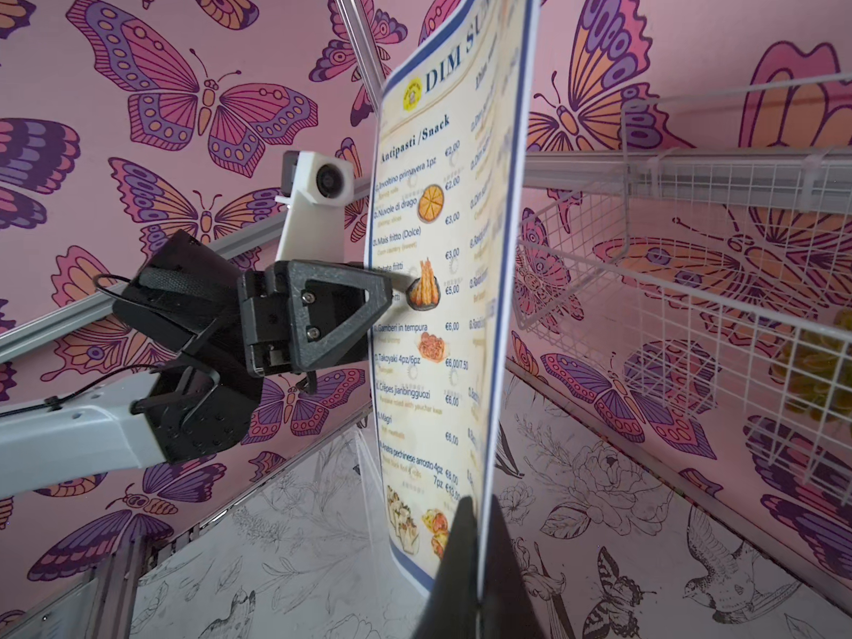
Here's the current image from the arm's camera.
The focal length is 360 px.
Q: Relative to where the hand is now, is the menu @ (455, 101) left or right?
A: left
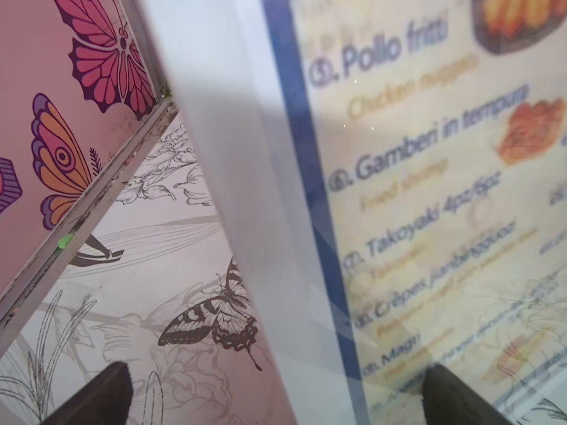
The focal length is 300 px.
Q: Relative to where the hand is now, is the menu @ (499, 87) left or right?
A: right
